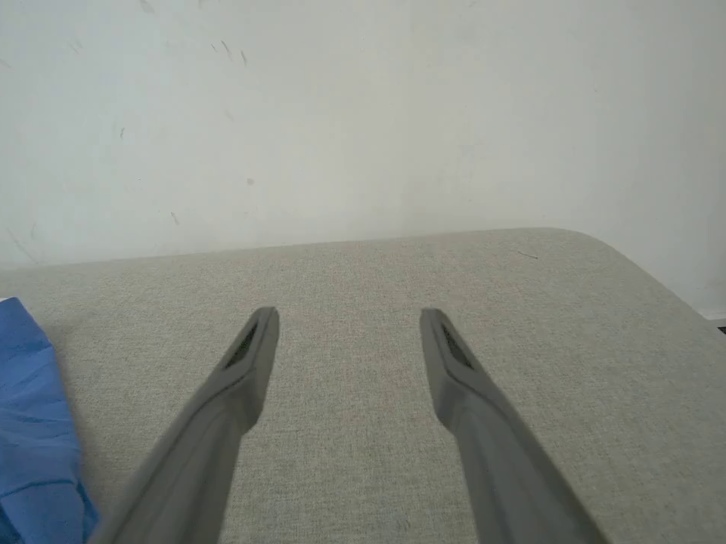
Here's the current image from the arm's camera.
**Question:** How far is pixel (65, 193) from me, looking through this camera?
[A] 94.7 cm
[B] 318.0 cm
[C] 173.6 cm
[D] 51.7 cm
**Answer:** [D] 51.7 cm

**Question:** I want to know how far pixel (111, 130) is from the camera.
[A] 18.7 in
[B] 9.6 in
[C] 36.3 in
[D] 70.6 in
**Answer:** [A] 18.7 in

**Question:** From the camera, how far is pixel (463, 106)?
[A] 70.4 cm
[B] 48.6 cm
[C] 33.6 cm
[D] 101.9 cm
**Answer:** [B] 48.6 cm

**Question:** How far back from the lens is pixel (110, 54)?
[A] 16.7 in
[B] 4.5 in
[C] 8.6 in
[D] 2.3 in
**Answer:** [A] 16.7 in

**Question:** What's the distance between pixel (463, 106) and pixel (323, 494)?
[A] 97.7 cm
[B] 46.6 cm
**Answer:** [B] 46.6 cm

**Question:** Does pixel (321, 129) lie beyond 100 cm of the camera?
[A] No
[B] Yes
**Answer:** [A] No

